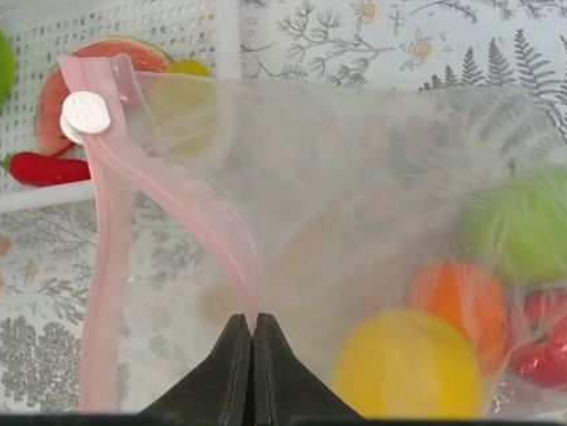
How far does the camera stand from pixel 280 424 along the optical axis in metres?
0.07

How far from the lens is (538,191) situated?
349 millimetres

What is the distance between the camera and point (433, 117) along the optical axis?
412 mm

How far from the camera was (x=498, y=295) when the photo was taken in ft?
1.06

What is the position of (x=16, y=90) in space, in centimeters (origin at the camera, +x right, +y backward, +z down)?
(-26.6, -51.6, -12.1)

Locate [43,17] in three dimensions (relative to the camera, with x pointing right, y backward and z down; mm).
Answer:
(-241, -525, -194)

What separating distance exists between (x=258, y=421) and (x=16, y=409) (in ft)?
1.53

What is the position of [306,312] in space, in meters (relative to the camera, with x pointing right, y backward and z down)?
(0.017, -0.391, 0.075)

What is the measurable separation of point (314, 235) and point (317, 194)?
3.2cm

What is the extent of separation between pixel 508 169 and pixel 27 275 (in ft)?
1.38

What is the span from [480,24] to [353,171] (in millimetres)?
151

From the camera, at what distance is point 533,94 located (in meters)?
0.40

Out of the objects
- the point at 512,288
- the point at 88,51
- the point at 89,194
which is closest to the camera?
the point at 512,288

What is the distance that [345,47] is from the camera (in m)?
0.45

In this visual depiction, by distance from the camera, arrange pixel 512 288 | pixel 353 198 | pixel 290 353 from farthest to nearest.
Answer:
1. pixel 353 198
2. pixel 512 288
3. pixel 290 353

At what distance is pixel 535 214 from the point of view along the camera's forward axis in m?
0.34

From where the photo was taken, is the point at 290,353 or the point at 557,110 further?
the point at 557,110

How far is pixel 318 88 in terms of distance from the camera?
1.431 feet

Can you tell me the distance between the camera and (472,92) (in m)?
0.41

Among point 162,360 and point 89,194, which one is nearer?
point 89,194

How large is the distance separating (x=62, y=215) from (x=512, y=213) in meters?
0.38

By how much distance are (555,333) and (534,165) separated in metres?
0.13
